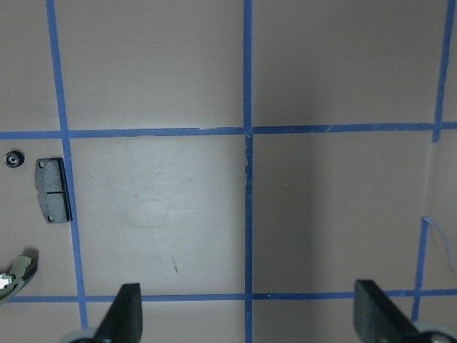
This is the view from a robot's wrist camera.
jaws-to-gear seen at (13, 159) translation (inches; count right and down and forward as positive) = [-11, -1, 12]
